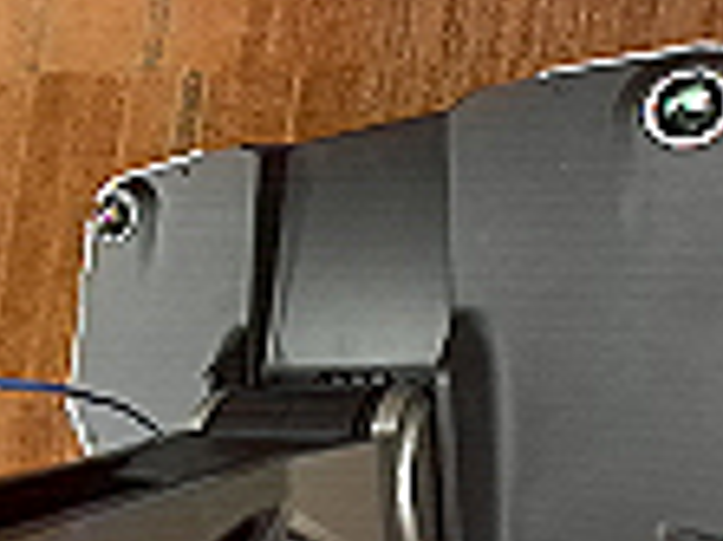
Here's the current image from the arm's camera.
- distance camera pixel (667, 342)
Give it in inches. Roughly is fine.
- I'd say 15 inches.
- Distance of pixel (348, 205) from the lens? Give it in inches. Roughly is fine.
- The camera is 22 inches from pixel (348, 205).
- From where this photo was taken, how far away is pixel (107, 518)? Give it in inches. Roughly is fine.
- I'd say 8 inches.
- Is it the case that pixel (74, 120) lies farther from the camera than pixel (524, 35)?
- yes
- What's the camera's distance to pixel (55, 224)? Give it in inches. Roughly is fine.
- About 43 inches from the camera.
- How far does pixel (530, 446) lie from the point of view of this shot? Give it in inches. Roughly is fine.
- Its depth is about 15 inches.
